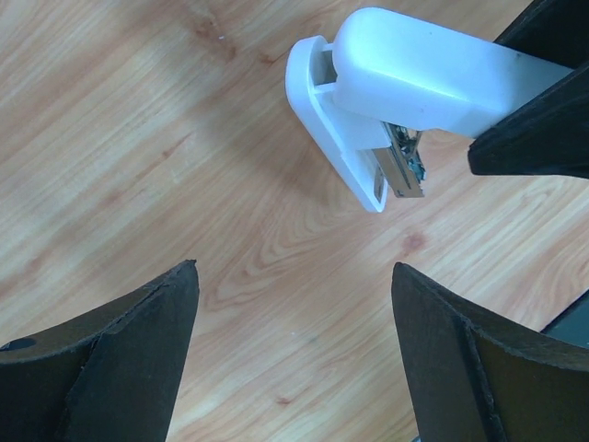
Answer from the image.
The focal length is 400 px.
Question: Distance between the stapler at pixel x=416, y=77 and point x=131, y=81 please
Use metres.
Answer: 0.159

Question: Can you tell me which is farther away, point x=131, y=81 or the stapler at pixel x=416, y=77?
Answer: point x=131, y=81

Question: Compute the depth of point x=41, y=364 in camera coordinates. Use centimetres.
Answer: 5.8

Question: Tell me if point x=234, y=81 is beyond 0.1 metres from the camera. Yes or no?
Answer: yes

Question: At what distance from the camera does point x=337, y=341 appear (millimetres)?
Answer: 254

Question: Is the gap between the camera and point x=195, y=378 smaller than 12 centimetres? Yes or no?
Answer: no

